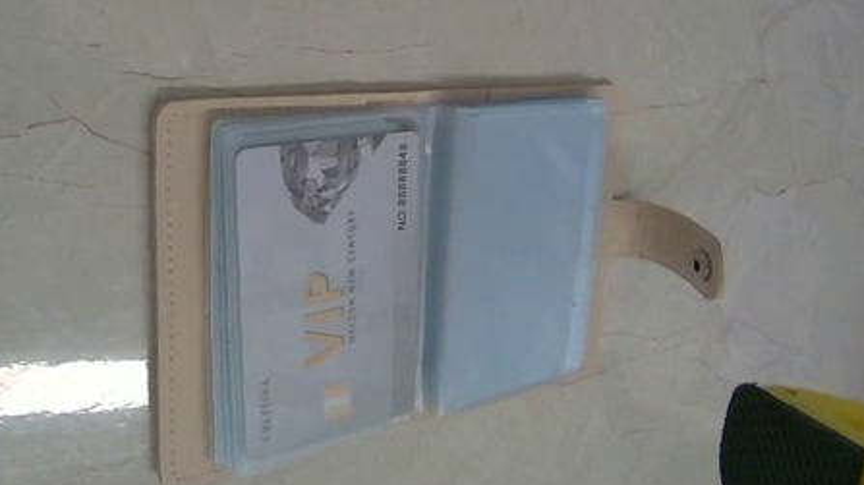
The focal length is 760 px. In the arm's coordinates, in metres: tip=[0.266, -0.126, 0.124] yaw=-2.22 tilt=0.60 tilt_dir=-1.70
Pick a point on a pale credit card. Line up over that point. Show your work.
Pale credit card: at (327, 209)
Where the gripper would land: (119, 220)
Gap right in the picture ≈ 0.052 m
Gap up in the picture ≈ -0.002 m
Picture right, in the arm's axes = (cos(yaw), sin(yaw)) = (cos(-2.22), sin(-2.22)) = (-0.605, -0.797)
Picture up, in the arm's axes = (-sin(yaw), cos(yaw)) = (0.797, -0.605)
Move = gap right * picture right + gap up * picture up = 0.052 * (-0.605, -0.797) + (-0.002) * (0.797, -0.605) = (-0.033, -0.040) m
New position = tip + move = (0.266, -0.126) + (-0.033, -0.040) = (0.233, -0.166) m
Length of the move = sqrt((-0.033)^2 + (-0.040)^2) = 0.052 m
Lined up before moving (within 0.02 m)? 0.052 >= 0.02, so no
